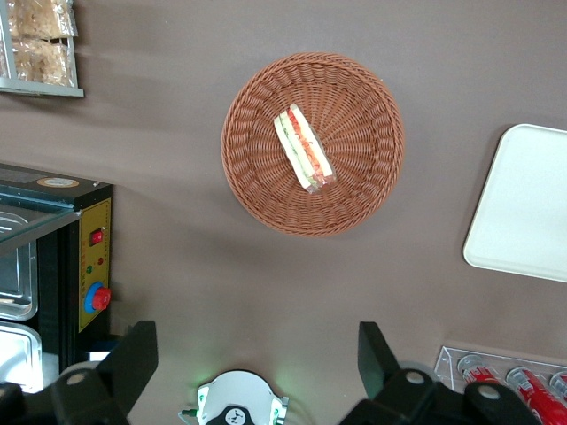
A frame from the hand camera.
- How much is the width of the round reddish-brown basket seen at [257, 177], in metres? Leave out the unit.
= 0.29
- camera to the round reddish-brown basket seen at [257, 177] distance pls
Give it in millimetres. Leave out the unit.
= 610
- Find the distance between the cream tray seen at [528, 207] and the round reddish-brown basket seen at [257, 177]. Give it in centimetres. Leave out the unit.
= 49
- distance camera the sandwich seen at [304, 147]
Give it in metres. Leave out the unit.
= 0.51
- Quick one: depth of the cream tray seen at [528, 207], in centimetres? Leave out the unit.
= 62
